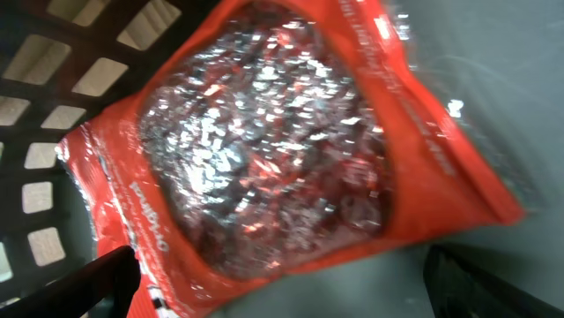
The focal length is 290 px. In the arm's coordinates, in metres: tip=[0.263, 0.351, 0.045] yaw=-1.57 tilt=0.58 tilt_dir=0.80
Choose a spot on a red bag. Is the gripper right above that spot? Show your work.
Red bag: at (331, 201)
Going straight down, the gripper lands at: (279, 261)
Gap right in the picture ≈ 0.017 m
Gap up in the picture ≈ 0.021 m
Picture right, in the arm's axes = (cos(yaw), sin(yaw)) = (cos(-1.57), sin(-1.57)) = (0.001, -1.000)
Picture up, in the arm's axes = (-sin(yaw), cos(yaw)) = (1.000, 0.001)
Move = gap right × picture right + gap up × picture up = 0.017 × (0.001, -1.000) + 0.021 × (1.000, 0.001) = (0.021, -0.017) m
Goal = tip + move = (0.263, 0.351) + (0.021, -0.017) = (0.284, 0.334) m
Distance to move = √(0.021² + (-0.017)²) = 0.027 m
Lined up (within 0.02 m)? 0.027 ≥ 0.02, so no
